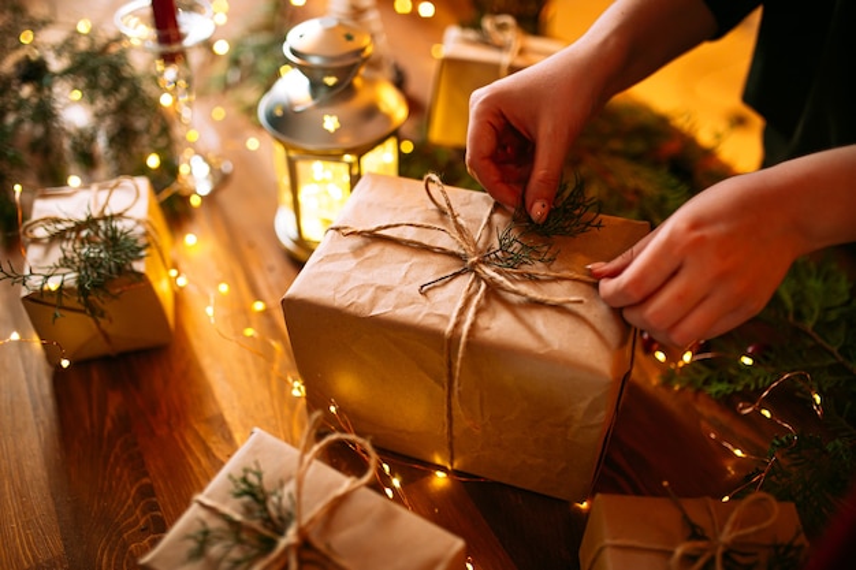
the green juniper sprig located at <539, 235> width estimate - 0.042 meters
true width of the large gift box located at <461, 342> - 0.230 meters
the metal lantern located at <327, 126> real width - 0.112 meters
